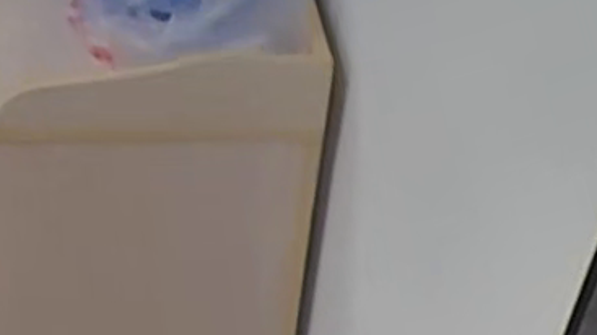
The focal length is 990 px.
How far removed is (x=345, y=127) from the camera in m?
0.987

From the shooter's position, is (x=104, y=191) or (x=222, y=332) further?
(x=222, y=332)

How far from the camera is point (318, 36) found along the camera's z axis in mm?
928

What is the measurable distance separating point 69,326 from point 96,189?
1.014 ft

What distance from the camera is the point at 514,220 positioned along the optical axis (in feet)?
3.537

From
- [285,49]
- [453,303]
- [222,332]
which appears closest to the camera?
[285,49]

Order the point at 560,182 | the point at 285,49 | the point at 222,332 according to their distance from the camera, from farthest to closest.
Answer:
the point at 222,332
the point at 560,182
the point at 285,49

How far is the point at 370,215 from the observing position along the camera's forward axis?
3.552ft

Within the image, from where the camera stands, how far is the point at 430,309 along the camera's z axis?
3.853 ft

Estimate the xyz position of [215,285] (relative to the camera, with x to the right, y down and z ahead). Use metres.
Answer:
(-0.103, 0.146, 1.224)

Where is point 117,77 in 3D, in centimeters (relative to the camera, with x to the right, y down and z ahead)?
(-16.7, -8.3, 90.6)

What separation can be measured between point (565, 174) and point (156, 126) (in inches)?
16.61

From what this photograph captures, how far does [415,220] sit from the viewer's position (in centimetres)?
108.0

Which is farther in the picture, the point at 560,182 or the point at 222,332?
the point at 222,332

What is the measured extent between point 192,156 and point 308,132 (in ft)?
0.408

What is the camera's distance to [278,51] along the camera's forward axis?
3.071 ft

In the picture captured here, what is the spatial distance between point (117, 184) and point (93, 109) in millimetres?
136

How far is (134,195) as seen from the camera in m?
1.068

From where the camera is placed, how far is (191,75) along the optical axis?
91.3 centimetres

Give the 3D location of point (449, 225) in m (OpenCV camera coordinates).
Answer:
(0.163, 0.062, 1.082)

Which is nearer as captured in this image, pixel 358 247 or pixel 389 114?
pixel 389 114

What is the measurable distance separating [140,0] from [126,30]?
0.107ft

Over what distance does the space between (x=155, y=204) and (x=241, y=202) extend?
0.095 meters
